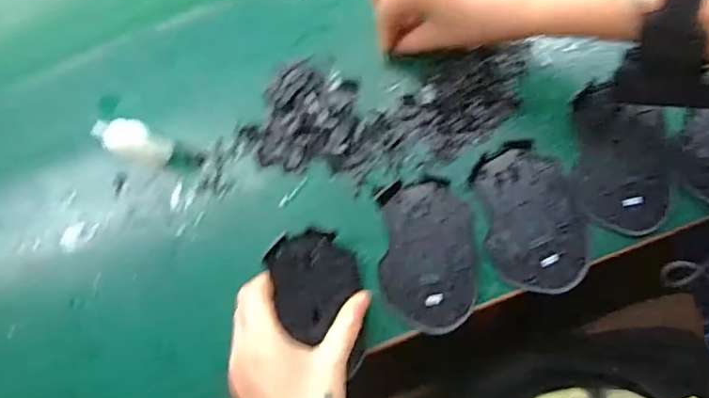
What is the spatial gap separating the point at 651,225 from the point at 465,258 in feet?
0.46

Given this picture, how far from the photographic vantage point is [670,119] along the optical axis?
377 millimetres

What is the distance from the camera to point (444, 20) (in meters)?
0.34

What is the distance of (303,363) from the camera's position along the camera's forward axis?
346 mm

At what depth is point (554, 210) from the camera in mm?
385

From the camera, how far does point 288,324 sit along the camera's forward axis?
0.38 m

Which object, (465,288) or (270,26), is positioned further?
(270,26)

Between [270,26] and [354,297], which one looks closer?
[354,297]

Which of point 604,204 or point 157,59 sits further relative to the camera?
point 157,59

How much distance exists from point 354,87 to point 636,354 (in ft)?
1.17

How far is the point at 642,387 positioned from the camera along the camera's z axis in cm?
45.0

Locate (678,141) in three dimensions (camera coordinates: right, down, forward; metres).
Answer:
(0.245, -0.044, 0.375)

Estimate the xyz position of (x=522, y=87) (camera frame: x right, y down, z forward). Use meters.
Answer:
(0.128, -0.084, 0.395)

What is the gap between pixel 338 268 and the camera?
39.6 centimetres

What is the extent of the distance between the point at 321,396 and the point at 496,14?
0.27m

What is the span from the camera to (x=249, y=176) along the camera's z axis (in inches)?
16.89

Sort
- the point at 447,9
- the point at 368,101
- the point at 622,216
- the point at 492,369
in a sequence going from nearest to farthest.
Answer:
the point at 447,9 < the point at 622,216 < the point at 368,101 < the point at 492,369

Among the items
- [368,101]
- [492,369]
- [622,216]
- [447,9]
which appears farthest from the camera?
[492,369]

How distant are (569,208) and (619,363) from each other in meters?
0.20

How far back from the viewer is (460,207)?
39.7 centimetres

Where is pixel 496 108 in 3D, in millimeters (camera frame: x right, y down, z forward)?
(109, -68, 398)

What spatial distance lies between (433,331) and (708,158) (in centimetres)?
24.5

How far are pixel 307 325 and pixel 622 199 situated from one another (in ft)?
0.83
